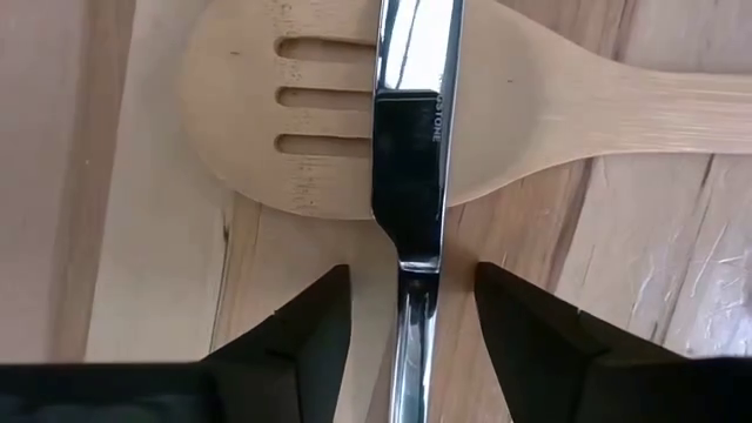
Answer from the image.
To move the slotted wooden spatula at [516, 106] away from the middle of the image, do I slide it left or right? Right
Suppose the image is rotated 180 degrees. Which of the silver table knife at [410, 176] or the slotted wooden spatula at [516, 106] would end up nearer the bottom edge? The slotted wooden spatula
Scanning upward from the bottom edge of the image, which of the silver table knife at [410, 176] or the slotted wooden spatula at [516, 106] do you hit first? The silver table knife
